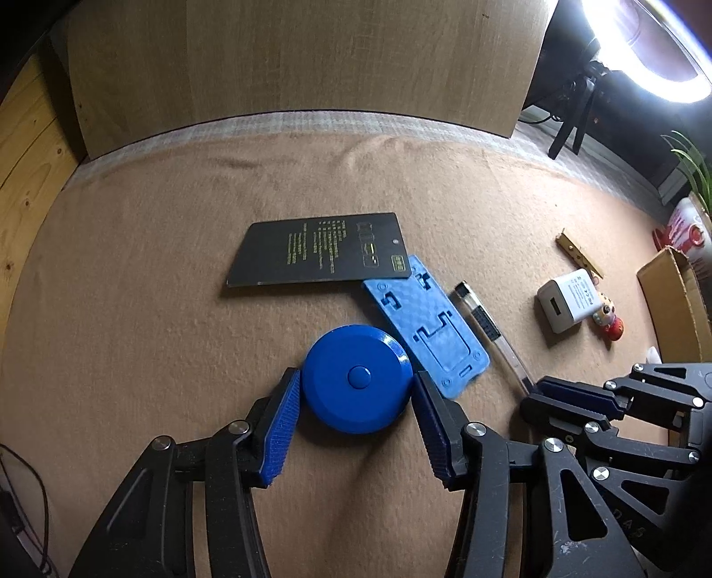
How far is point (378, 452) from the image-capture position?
11.5cm

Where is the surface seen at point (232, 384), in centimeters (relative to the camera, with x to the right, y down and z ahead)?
(-6.0, 4.0, 12.0)

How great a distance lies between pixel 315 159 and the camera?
0.628ft

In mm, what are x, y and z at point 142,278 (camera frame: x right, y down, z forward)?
(-136, -15, 135)

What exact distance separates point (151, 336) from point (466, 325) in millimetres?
178

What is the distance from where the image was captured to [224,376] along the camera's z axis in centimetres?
12.0

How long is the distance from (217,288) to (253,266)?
2.4 centimetres

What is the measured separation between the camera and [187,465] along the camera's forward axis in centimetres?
6.1

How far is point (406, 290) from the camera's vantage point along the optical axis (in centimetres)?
14.4

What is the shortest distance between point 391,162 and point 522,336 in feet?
0.534

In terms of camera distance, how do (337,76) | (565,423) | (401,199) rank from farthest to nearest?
(337,76), (401,199), (565,423)

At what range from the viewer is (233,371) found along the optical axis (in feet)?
0.402

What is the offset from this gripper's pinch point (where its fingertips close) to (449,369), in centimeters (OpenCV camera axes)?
(4.7, -0.1, 0.1)

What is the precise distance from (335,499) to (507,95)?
404 millimetres

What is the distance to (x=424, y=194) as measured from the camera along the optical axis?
7.40 inches

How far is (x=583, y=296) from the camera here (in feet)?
0.468

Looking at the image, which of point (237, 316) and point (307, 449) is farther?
point (237, 316)

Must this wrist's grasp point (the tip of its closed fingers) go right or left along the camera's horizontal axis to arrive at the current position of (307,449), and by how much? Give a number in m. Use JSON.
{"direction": "left", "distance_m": 0.022}

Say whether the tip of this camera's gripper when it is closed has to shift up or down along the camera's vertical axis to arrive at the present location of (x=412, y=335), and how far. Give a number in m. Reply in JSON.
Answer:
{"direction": "up", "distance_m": 0.018}

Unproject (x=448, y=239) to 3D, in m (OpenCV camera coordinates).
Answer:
(0.061, -0.042, 0.172)

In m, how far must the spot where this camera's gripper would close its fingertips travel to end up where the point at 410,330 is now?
0.034

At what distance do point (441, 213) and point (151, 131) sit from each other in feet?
1.051

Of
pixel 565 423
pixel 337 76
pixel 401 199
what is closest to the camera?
pixel 565 423

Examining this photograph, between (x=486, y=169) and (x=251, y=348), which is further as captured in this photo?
(x=486, y=169)

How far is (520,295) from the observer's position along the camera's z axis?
0.532ft

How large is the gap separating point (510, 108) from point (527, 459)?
0.360 meters

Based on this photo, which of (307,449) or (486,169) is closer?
(307,449)
